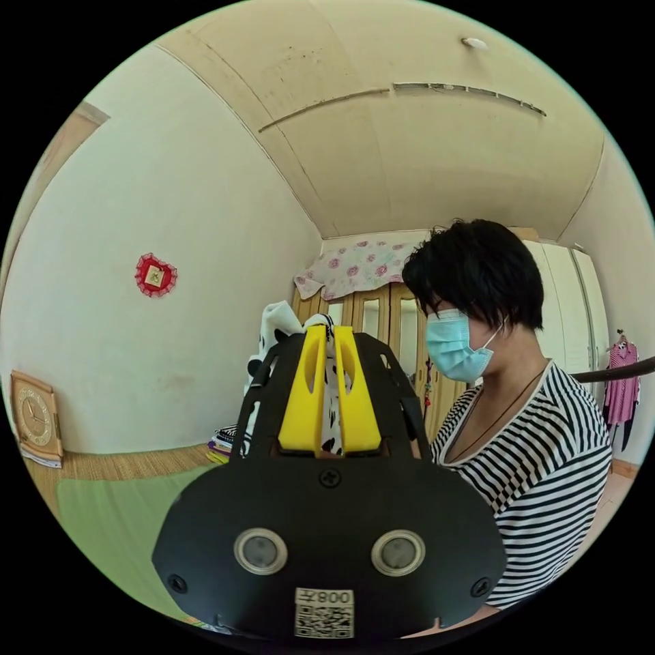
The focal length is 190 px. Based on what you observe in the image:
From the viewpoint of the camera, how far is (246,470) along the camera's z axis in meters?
0.047

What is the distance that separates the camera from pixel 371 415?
70mm

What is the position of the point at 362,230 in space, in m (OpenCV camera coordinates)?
(0.445, -1.409, 2.381)

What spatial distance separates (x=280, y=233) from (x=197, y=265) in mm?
1034

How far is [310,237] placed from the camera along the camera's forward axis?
235.6 cm

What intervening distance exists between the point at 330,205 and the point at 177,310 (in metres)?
1.950

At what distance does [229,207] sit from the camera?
3.806ft

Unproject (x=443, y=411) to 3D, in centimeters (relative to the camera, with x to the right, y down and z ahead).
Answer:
(92.6, 63.0, 132.3)

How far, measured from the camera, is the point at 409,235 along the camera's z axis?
7.252ft

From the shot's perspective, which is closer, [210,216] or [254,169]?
[210,216]

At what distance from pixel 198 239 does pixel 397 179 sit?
1.811m

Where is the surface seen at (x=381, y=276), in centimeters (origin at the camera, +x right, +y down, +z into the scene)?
(45.9, -51.7, 164.6)

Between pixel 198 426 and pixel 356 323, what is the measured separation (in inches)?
60.98

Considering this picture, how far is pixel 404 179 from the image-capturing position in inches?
55.73

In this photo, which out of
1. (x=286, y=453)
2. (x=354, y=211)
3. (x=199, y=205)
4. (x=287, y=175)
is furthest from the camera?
(x=354, y=211)

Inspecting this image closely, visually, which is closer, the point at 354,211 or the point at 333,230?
the point at 354,211

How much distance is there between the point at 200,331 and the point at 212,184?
1.063 metres

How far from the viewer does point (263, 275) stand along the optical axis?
163.8 centimetres

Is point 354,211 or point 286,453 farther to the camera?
point 354,211

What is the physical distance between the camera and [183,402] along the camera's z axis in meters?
0.950

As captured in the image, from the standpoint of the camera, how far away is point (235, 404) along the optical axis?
1.374 m

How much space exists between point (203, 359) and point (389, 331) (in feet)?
4.881

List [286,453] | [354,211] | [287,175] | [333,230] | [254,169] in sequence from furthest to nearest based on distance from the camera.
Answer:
[333,230] → [354,211] → [287,175] → [254,169] → [286,453]
